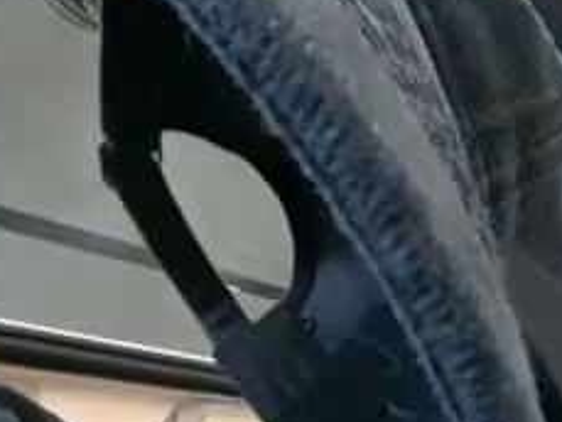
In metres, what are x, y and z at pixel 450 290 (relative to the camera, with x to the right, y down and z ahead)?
(0.014, 0.006, 0.064)

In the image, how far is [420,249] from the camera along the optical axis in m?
0.06

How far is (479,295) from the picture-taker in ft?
0.21

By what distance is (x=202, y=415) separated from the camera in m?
0.70

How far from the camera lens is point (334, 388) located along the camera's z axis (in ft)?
0.22

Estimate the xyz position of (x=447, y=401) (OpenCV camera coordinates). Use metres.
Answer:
(0.013, 0.015, 0.062)

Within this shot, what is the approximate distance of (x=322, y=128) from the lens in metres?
0.06

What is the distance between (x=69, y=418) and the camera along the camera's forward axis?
0.62 meters

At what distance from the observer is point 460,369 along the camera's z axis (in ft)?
0.21

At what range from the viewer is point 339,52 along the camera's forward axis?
6.5cm

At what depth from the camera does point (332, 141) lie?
0.209 ft
